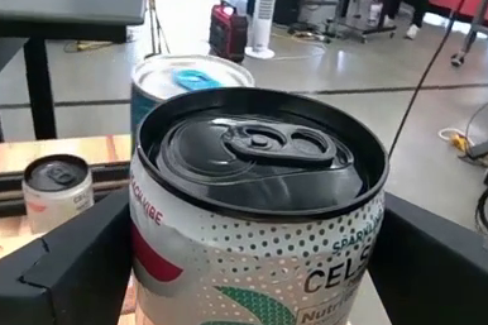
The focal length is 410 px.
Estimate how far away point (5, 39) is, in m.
1.005
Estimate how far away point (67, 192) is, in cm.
34.4
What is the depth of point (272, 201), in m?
0.079
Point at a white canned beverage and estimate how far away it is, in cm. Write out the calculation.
Position in the image: (259, 167)
Edges: (134, 222), (379, 222)
Span in the image = 379 - 134 = 245 px
Actual span ~ 5.0 cm
Depth = focal length * actual span / span in the image = 410 * 5.0 / 245 = 8.4 cm
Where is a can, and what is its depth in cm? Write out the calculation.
Position in the image: (57, 180)
Edges: (24, 197), (91, 187)
Span in the image = sqrt((91 - 24)**2 + (197 - 187)**2) = 68 px
Actual span ~ 5.6 cm
Depth = focal length * actual span / span in the image = 410 * 5.6 / 68 = 33.8 cm
